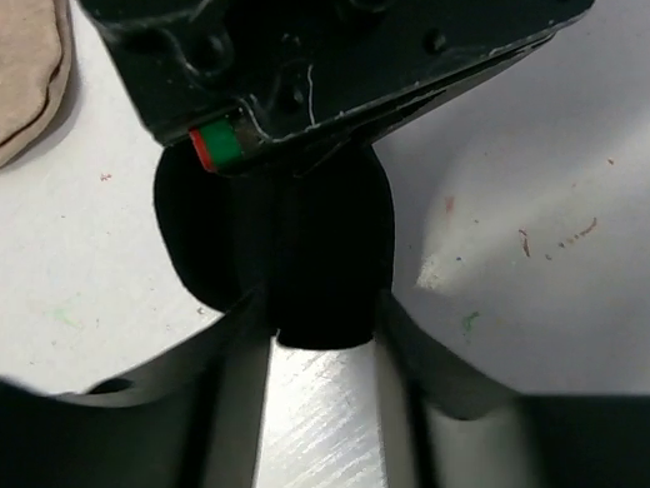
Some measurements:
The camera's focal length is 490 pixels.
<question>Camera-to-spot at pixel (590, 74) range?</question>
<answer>roughly 14.9 cm</answer>
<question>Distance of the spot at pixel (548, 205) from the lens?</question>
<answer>roughly 15.2 cm</answer>
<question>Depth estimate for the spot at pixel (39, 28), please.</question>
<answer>roughly 22.6 cm</answer>
